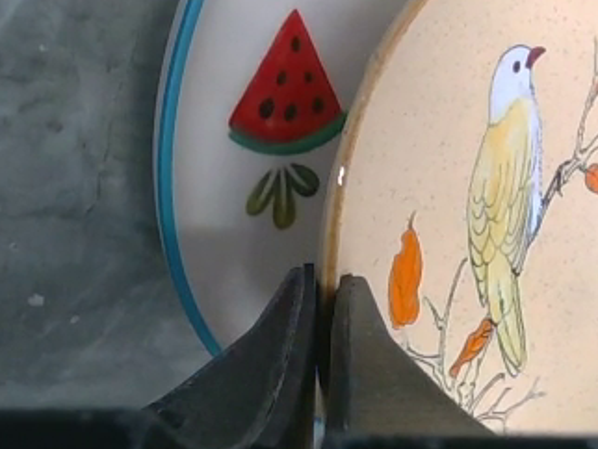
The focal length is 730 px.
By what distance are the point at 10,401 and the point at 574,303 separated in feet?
0.57

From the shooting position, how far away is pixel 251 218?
0.596ft

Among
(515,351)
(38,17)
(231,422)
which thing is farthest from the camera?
(515,351)

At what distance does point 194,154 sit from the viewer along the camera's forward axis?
167 millimetres

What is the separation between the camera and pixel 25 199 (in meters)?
0.17

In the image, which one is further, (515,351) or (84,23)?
(515,351)

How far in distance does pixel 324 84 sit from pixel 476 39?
39 millimetres

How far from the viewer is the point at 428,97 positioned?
0.17 meters

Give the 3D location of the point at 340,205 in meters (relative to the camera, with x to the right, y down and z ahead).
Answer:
(0.009, -0.004, 0.153)

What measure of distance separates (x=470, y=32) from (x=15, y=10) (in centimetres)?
10.2

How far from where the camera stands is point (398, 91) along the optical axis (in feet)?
0.54

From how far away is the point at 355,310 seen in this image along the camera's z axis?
0.12 metres

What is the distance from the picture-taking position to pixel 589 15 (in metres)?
0.20

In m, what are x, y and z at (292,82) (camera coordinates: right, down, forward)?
(-0.001, -0.034, 0.176)

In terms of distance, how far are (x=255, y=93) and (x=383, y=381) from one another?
3.89 inches

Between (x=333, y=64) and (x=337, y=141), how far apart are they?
20 millimetres

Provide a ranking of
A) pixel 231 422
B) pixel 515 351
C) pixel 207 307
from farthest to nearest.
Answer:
pixel 515 351 > pixel 207 307 > pixel 231 422

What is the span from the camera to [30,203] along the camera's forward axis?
16.6cm

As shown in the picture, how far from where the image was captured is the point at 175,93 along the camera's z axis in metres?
0.16

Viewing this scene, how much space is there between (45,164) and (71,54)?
0.03 metres

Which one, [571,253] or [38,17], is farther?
[571,253]

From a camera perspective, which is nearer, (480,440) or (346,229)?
(480,440)

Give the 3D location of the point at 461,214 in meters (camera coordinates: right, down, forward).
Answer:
(0.044, -0.003, 0.192)
